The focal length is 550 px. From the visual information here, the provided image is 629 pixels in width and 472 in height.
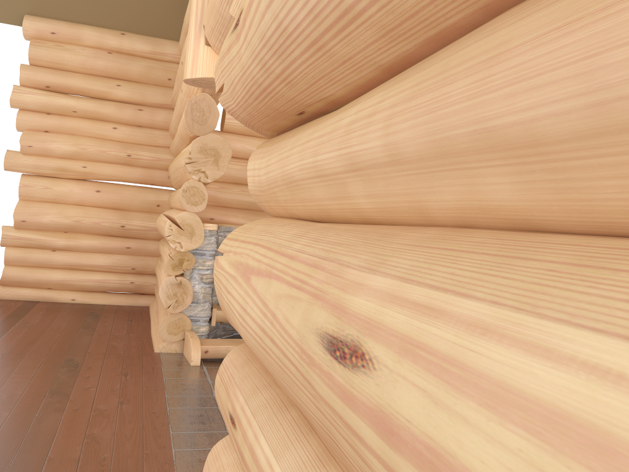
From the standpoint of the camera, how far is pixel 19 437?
3694 millimetres

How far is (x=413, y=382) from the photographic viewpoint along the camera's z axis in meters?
0.55

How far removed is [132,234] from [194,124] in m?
4.01

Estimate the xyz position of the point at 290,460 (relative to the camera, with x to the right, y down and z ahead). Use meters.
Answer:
(-0.05, 0.46, 1.13)

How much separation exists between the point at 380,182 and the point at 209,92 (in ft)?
14.5

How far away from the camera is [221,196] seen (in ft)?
24.7

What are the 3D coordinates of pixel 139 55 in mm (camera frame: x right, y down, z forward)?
(-2831, -2911, 8873)

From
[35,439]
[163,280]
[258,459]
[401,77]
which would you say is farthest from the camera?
[163,280]

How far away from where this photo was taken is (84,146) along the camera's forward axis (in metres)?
8.65

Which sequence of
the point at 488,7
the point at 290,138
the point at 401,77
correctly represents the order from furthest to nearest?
the point at 290,138, the point at 401,77, the point at 488,7

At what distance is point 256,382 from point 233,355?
0.36m

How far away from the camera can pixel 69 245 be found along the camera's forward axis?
870 centimetres

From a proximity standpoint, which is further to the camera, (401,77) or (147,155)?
(147,155)

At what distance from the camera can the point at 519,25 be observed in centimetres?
66

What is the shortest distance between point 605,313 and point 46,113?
31.1ft

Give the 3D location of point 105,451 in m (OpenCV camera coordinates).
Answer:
(-1.37, 1.41, 3.61)

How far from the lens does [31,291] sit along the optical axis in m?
8.60

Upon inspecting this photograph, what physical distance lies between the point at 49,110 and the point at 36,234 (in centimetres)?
194

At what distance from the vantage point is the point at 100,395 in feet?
15.3

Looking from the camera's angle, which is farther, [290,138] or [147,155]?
[147,155]

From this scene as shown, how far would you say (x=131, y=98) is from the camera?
8.82 metres

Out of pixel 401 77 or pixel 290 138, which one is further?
pixel 290 138

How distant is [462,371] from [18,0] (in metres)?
9.70
